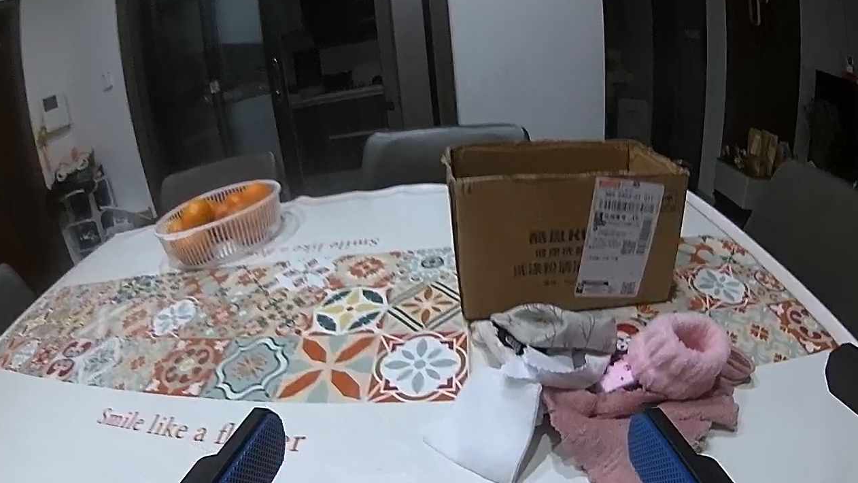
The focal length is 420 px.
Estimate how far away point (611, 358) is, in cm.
32.2
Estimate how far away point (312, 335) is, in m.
0.43
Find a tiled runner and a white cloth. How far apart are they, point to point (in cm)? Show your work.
Tiled runner: at (357, 325), depth ~ 44.3 cm
White cloth: at (485, 432), depth ~ 30.0 cm
Gap in the image plane ~ 14.6 cm
Depth gap = 44.3 - 30.0 = 14.3 cm
Total distance = sqrt(gap in the image plane**2 + depth gap**2) = sqrt(14.6**2 + 14.3**2) = 20.4 cm
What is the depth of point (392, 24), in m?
1.50
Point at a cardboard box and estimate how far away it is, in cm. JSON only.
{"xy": [572, 224], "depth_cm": 37.2}
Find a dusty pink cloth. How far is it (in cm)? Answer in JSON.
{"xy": [591, 420], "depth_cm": 26.9}
